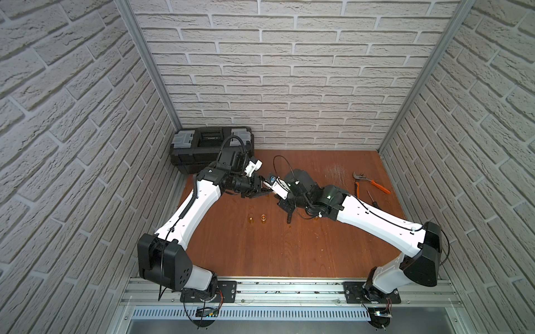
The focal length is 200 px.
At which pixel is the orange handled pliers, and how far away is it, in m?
(356, 177), 1.089 m
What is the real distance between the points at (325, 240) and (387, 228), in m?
0.471
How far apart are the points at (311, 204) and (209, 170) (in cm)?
30.2
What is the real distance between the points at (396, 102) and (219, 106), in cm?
91.0
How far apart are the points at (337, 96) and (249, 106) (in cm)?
44.8
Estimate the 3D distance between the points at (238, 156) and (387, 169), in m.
0.971
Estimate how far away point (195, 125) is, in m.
1.142
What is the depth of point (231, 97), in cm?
101.7
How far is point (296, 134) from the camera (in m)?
1.186
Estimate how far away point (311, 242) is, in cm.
88.3
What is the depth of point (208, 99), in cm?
102.1
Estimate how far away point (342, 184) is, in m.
1.073
